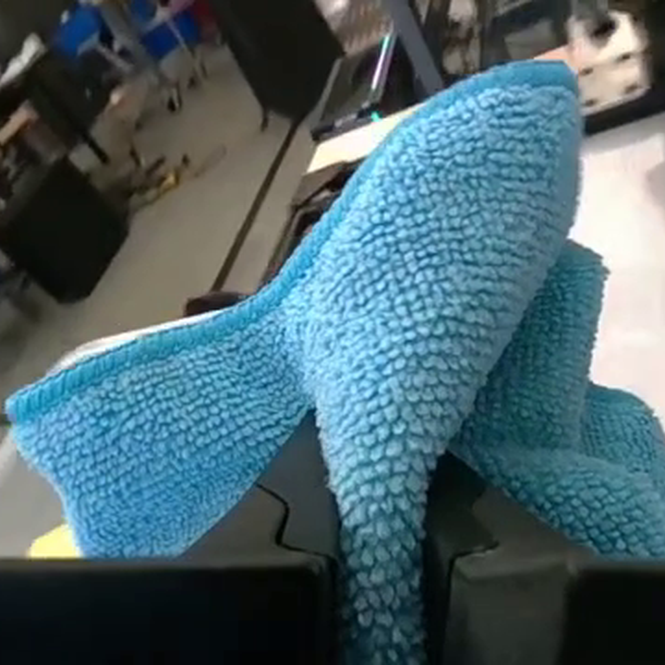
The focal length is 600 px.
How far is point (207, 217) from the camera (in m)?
3.110
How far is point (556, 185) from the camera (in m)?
0.092
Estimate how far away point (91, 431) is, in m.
0.109
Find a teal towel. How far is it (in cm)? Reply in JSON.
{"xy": [418, 326], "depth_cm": 8.4}
